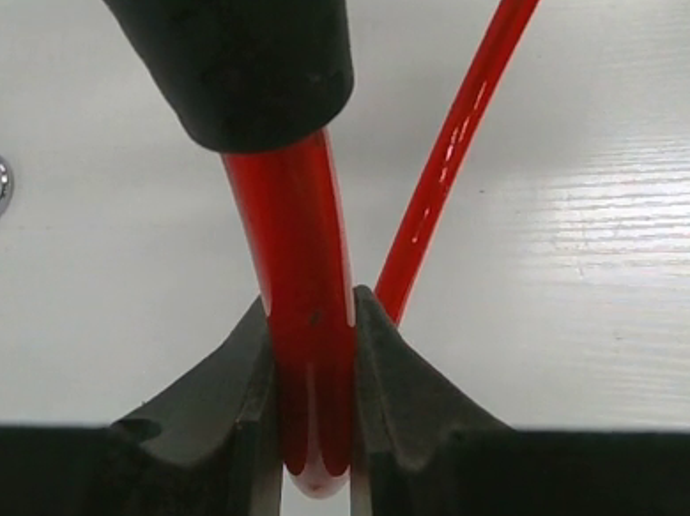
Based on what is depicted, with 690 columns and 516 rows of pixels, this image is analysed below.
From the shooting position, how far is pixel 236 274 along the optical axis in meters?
0.376

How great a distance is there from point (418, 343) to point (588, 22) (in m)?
0.179

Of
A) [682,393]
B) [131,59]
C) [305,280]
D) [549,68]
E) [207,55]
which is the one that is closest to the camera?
[207,55]

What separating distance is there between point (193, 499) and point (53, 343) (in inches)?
15.62

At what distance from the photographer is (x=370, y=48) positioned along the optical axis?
36.3 cm

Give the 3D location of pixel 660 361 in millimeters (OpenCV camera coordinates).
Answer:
(142, 46, 314)

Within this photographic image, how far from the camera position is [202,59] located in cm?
6.4

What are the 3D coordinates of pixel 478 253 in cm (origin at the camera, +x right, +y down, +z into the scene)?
(6.5, -0.3, 34.0)

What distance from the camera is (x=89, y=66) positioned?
41.5cm

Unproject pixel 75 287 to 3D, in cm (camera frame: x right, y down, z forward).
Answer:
(-16.0, 1.7, 40.6)

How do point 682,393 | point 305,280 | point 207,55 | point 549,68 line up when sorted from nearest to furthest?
point 207,55, point 305,280, point 682,393, point 549,68

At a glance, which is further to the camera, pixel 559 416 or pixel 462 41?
pixel 462 41

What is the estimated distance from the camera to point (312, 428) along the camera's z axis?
110mm

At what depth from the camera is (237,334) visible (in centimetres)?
11.5

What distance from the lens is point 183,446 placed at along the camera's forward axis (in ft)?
0.231

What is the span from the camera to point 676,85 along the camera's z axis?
318 millimetres

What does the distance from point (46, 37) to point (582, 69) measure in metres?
0.325

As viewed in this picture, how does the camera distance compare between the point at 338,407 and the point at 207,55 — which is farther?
the point at 338,407

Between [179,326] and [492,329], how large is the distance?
0.170 meters

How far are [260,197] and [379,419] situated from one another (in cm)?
2.9

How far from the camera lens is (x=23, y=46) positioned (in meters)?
0.431

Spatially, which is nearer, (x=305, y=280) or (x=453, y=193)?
(x=305, y=280)

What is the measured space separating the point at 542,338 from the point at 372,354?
0.793ft
